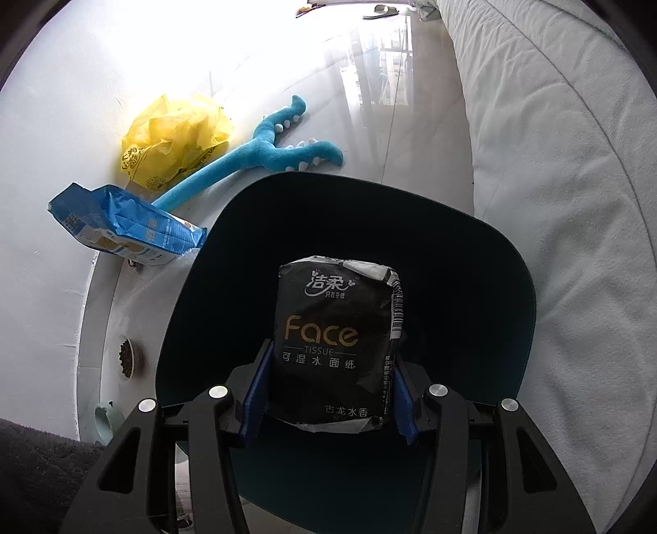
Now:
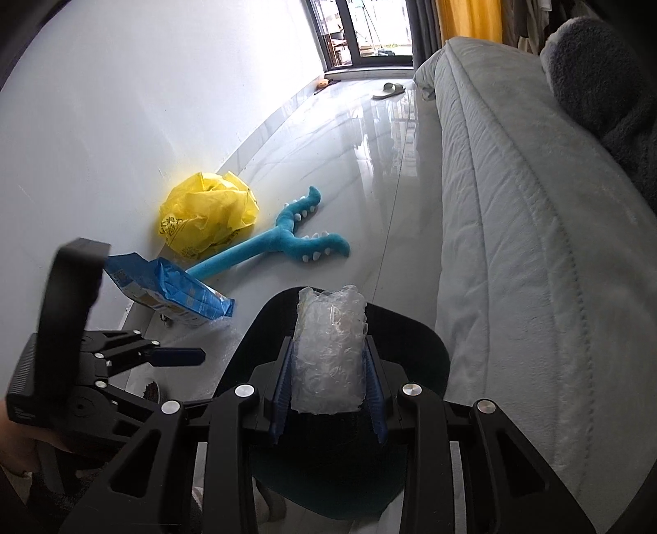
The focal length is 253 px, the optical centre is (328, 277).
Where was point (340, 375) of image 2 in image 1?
moved
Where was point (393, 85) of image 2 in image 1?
[385, 7]
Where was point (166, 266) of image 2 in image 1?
[117, 195]
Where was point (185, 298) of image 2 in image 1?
[144, 231]
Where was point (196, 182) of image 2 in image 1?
[161, 105]
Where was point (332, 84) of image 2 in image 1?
[316, 9]
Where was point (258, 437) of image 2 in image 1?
on the gripper
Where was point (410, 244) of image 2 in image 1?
[415, 153]
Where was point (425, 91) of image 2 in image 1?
[424, 10]
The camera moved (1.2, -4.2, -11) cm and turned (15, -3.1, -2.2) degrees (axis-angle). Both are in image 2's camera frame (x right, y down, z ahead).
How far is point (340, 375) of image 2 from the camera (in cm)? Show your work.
In image 1: it moved, so can't triangulate
Depth ≈ 10.0 cm
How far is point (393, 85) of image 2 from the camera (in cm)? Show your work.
In image 1: (385, 7)
Lens distortion: too large to triangulate
Depth ≈ 117.8 cm
